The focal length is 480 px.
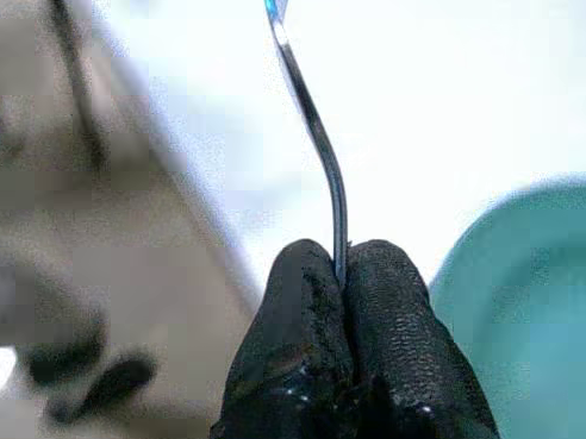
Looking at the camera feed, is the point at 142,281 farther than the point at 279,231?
Yes

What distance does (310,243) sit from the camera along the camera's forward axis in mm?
86

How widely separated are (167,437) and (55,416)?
0.19 meters

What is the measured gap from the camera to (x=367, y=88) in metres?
0.26

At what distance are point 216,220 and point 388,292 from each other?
0.13 metres

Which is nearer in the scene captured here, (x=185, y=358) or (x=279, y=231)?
(x=279, y=231)

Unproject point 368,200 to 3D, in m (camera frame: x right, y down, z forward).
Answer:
(0.034, -0.008, 0.217)

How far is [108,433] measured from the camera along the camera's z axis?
81.7cm

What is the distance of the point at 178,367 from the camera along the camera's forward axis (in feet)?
2.79

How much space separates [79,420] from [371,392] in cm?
90.1

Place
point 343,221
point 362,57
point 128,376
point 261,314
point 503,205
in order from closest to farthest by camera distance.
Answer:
point 261,314 → point 343,221 → point 503,205 → point 362,57 → point 128,376

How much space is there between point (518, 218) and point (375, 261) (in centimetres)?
14.4

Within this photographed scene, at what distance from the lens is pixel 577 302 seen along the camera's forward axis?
0.20 metres

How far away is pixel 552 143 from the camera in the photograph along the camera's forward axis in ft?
0.84

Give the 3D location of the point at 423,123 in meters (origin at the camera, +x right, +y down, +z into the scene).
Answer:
(0.068, -0.050, 0.252)

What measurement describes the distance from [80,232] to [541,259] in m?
0.89

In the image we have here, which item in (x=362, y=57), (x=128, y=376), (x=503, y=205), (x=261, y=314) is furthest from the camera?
(x=128, y=376)

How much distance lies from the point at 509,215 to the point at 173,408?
77.1cm

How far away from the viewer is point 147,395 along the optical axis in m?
0.83

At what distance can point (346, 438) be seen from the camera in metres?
0.06

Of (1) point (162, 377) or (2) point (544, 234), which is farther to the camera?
(1) point (162, 377)

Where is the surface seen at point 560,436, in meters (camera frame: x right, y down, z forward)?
(0.093, 0.075, 0.164)

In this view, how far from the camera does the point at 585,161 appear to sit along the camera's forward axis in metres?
0.25
